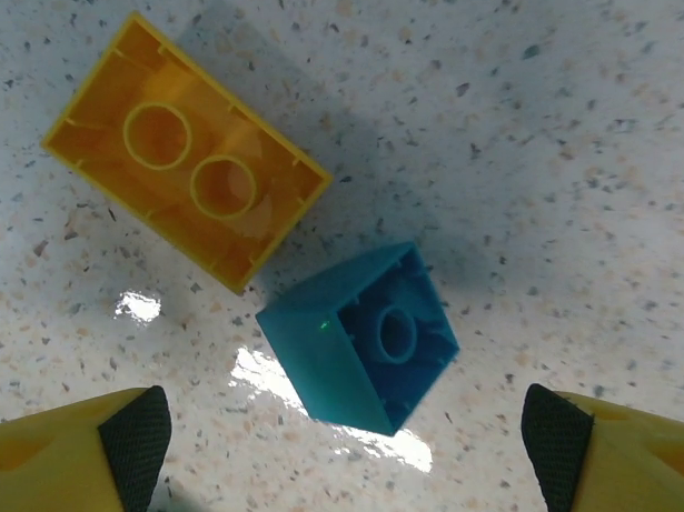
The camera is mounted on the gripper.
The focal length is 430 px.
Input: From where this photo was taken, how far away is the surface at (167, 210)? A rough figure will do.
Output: Somewhere near 9 cm.
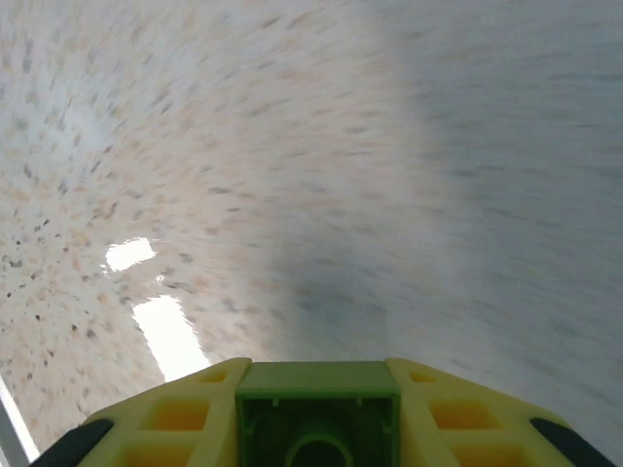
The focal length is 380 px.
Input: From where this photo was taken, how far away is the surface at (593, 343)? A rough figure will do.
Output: Somewhere near 14 cm.
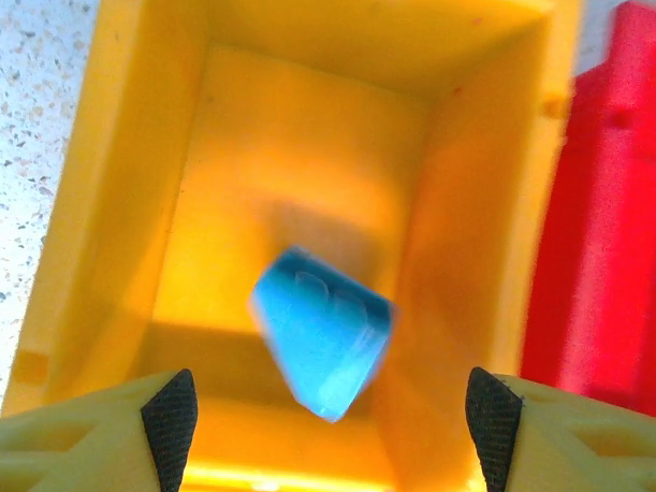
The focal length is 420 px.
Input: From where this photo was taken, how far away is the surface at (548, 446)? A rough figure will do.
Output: Somewhere near 6 cm.
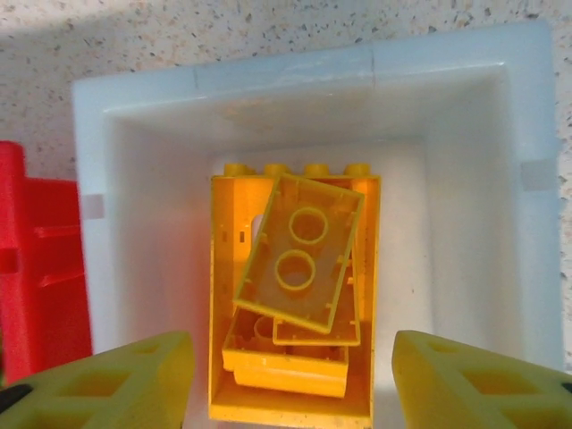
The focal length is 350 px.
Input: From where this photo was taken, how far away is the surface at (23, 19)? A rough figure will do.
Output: Somewhere near 18 cm.
